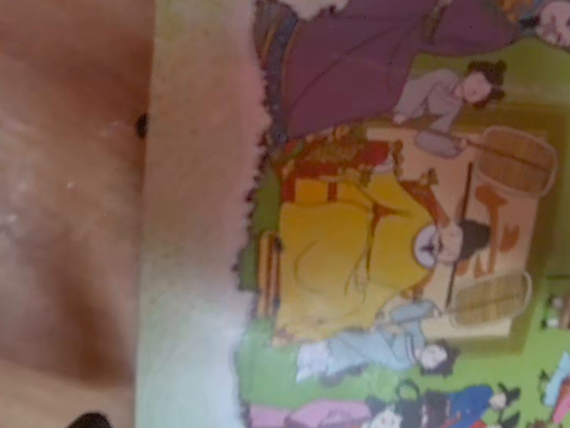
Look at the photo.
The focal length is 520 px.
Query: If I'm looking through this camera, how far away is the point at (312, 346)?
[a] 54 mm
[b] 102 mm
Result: b
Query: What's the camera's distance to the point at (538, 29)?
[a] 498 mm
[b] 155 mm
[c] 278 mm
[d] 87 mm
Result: d
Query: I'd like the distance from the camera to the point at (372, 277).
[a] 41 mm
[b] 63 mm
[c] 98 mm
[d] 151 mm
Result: c
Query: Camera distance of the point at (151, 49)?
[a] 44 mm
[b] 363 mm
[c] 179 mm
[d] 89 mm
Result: d
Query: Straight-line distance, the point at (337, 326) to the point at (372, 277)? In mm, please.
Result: 11 mm
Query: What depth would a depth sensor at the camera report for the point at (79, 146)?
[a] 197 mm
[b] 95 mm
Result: b
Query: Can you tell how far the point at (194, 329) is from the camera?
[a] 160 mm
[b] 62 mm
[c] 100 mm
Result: c
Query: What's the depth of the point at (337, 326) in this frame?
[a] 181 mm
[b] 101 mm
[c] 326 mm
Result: b
